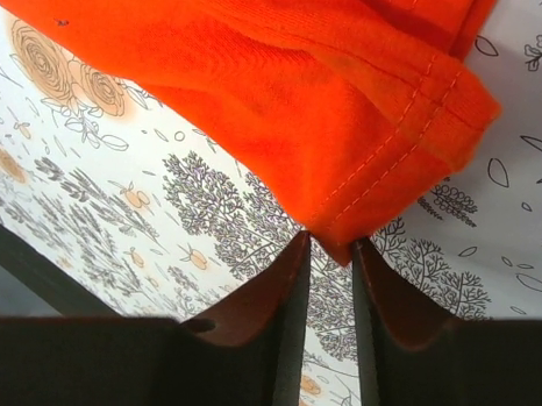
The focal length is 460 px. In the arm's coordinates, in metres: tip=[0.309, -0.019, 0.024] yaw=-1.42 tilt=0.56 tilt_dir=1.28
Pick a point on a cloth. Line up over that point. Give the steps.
Cloth: at (308, 43)
Spot straight below the gripper: (329, 240)
Gap right in the image: about -0.005 m
Gap up in the image: about 0.066 m
Image right, in the arm's axes = (cos(yaw), sin(yaw)) = (cos(-1.42), sin(-1.42)) = (0.150, -0.989)
Image up, in the arm's axes = (-sin(yaw), cos(yaw)) = (0.989, 0.150)
Move = gap right * image right + gap up * image up = -0.005 * (0.150, -0.989) + 0.066 * (0.989, 0.150) = (0.065, 0.015) m
New position = tip + move = (0.309, -0.019) + (0.065, 0.015) = (0.374, -0.004) m
Distance to move = sqrt(0.065^2 + 0.015^2) = 0.067 m
Lined up before the move (within 0.02 m)? 0.067 >= 0.02, so no
